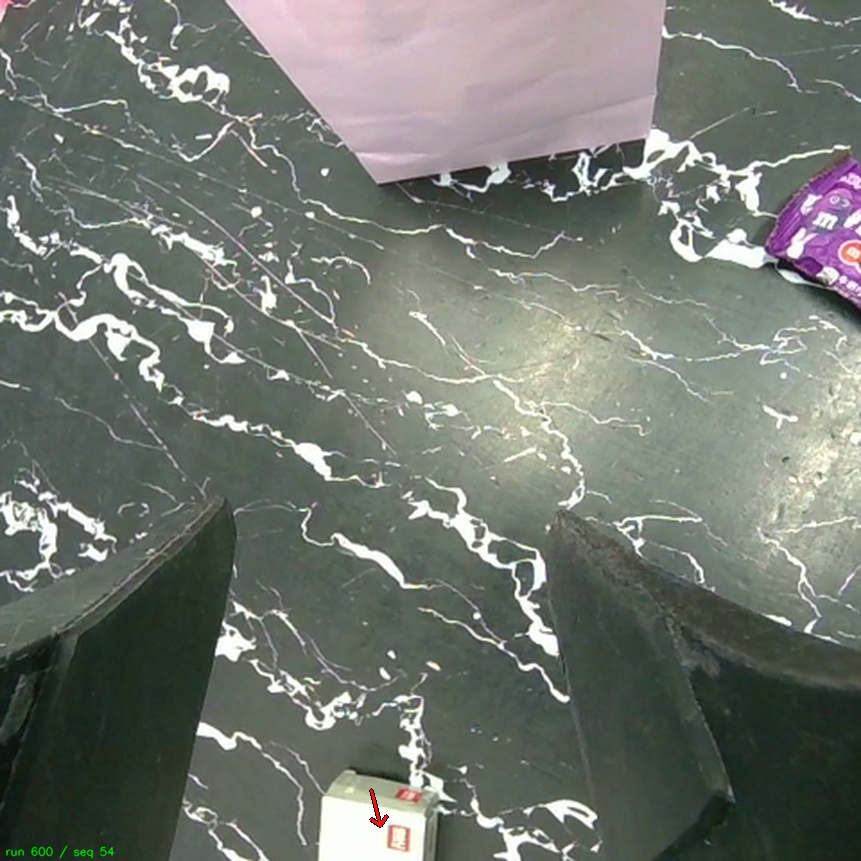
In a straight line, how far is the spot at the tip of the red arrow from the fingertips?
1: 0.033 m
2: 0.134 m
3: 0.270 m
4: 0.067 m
3

